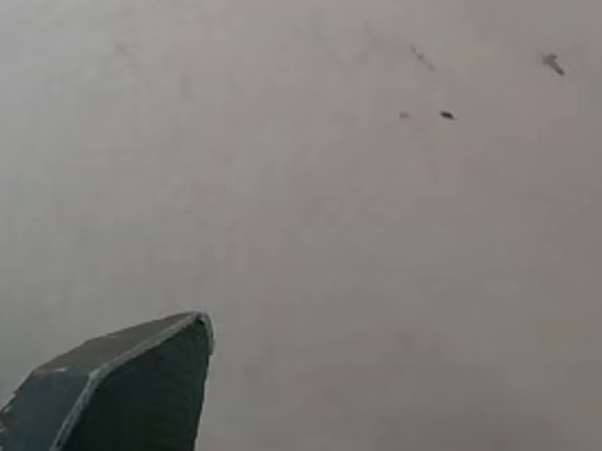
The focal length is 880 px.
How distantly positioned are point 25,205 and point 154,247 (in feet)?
0.077

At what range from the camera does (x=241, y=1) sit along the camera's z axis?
0.215 meters

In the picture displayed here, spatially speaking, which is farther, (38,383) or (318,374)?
(318,374)

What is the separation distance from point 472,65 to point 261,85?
0.053 metres

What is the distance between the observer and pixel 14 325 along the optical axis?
5.58 inches

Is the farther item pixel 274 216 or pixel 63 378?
pixel 274 216

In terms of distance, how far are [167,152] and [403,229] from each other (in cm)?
4.8

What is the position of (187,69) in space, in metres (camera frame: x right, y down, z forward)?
(-0.023, -0.033, 0.194)

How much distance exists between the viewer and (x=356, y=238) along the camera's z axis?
0.544 feet

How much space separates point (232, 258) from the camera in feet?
0.520

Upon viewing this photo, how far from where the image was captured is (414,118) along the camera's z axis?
194 mm

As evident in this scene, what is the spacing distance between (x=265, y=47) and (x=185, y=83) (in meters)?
0.023

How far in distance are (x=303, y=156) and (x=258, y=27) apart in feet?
0.143

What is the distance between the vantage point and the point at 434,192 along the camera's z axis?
0.178m

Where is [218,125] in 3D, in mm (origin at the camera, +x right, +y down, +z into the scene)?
(-16, -20, 183)

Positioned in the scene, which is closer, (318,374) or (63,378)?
(63,378)

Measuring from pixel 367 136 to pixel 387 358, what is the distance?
0.189 feet

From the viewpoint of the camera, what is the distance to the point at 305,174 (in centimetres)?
17.6

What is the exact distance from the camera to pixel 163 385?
3.43 inches

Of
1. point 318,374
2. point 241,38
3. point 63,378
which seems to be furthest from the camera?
point 241,38

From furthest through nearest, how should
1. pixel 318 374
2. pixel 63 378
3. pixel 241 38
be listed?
pixel 241 38, pixel 318 374, pixel 63 378

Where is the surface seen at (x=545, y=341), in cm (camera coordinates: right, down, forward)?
(4.4, 2.1, 15.3)

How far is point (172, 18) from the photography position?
0.676ft
